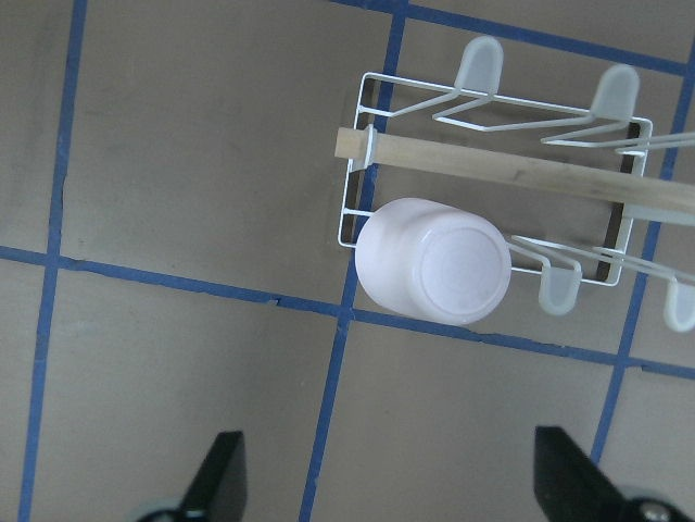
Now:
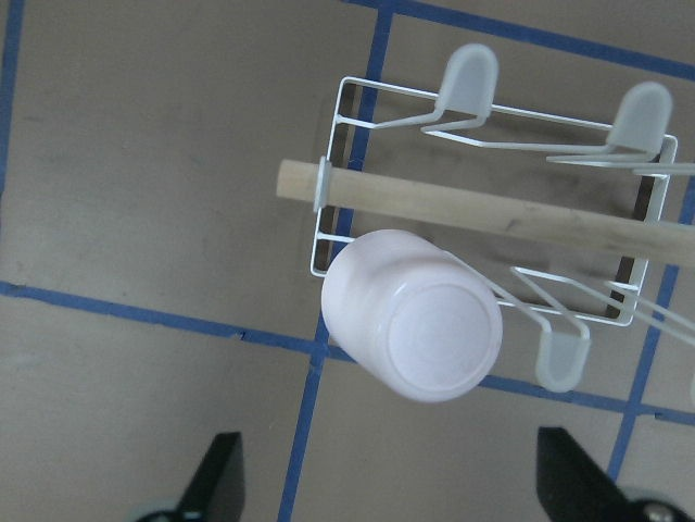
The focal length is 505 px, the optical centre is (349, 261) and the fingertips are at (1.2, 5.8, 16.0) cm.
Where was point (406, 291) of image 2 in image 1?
[434, 235]
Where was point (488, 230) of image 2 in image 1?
[499, 180]
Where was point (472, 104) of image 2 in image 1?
[484, 84]
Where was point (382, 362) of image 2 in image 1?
[417, 293]
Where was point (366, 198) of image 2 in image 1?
[405, 156]
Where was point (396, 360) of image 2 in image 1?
[428, 289]
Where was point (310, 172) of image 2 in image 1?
[361, 135]
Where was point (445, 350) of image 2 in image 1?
[466, 281]
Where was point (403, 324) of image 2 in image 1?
[433, 261]
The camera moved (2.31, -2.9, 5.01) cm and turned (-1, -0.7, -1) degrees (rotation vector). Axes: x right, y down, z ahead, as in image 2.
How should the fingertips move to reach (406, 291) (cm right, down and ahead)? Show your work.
In image 1: (434, 235)
Lens distortion: small
With the camera's turn undone = (434, 235) rotated by (1, 0.7, 1) degrees = (441, 228)
Shift in y = 228 - 291 = -63 px
Pixels from centre = 228 - 261 = -33 px
Depth = (focal length · move down - pixels from centre · move ahead) / shift = (505 · (-2.9) - (-33) · 5.01) / (-63) = (-1464.5 - (-165.33)) / (-63) = -1299.17 / (-63) = 20.6 cm
Right of the camera = (x - centre x) · depth / focal length = (406 - 349) · 20.6 / 505 = 2.3 cm
Down from the camera = (y - centre y) · depth / focal length = (291 - 261) · 20.6 / 505 = 1.2 cm
Offset = (right, down, depth) - fingertips = (2.3, 1.2, 20.6) - (1.2, 5.8, 16.0) = (1.1, -4.6, 4.6) cm
Between the fingers? no
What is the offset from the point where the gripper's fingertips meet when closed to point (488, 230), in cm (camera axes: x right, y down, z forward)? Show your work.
In image 1: (499, 180)
Lens distortion: small
With the camera's turn undone = (499, 180) rotated by (1, 0.7, 1) degrees = (508, 173)
Shift in y = 173 - 230 = -57 px
Pixels from centre = 173 - 261 = -88 px
Depth = (focal length · move down - pixels from centre · move ahead) / shift = (505 · (-2.9) - (-88) · 5.01) / (-57) = (-1464.5 - (-440.88)) / (-57) = -1023.62 / (-57) = 18.0 cm
Right of the camera = (x - centre x) · depth / focal length = (488 - 349) · 18.0 / 505 = 5.0 cm
Down from the camera = (y - centre y) · depth / focal length = (230 - 261) · 18.0 / 505 = -1.1 cm
Offset = (right, down, depth) - fingertips = (5.0, -1.1, 18.0) - (1.2, 5.8, 16.0) = (3.8, -6.9, 2.0) cm
Between the fingers? no
